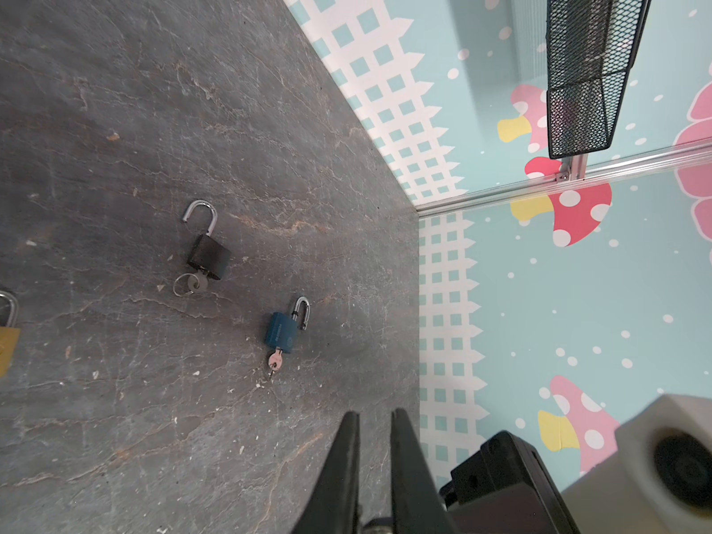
What's the depth of the point at column 594, row 437 in this frame?
585 millimetres.
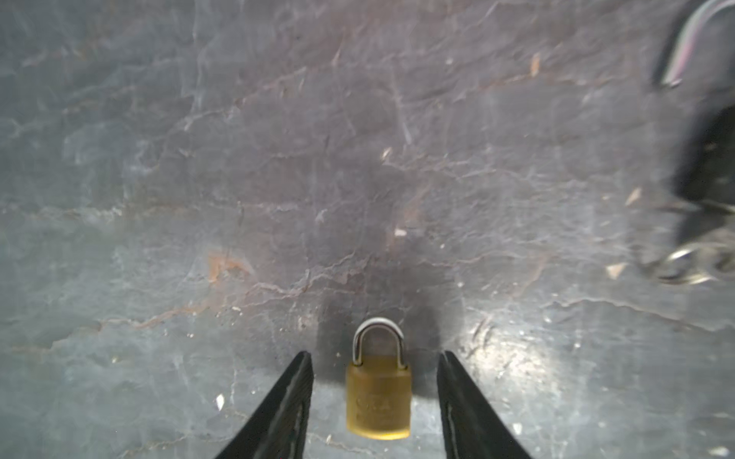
What's the depth of the brass padlock @ column 378, row 397 in this frame?
95 millimetres.
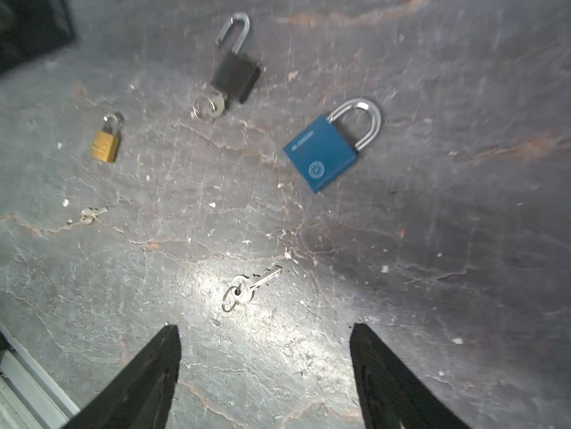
What's the depth of the loose ringed key @ column 248, row 288 in this frame?
181 millimetres.
